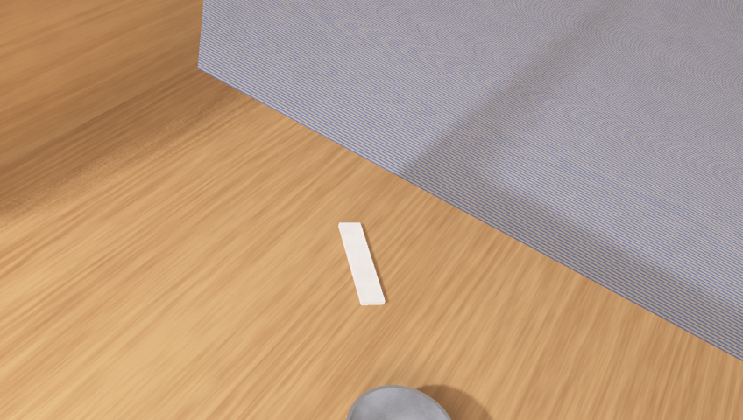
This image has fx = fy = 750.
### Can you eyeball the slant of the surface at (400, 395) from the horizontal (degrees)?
87°

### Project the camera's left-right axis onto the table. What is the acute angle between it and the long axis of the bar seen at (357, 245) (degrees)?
76°

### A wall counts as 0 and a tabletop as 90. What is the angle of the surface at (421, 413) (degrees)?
9°

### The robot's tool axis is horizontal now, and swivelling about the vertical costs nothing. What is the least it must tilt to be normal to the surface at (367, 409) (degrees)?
10°

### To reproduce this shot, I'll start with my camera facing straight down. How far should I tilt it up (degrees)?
50°

